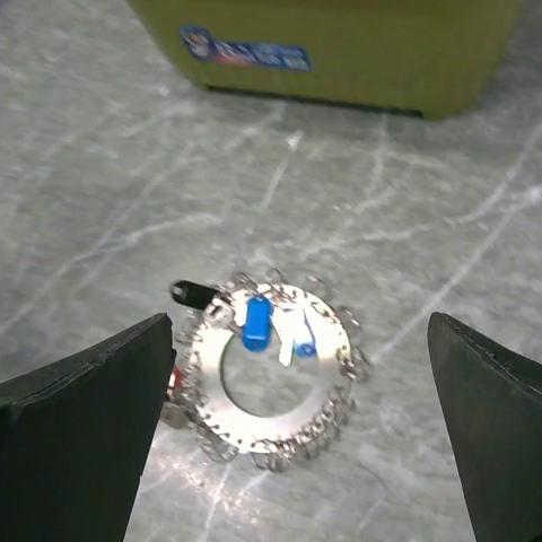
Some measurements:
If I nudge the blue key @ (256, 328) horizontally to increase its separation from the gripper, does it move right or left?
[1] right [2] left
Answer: 2
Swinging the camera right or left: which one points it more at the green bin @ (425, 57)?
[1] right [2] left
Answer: 1
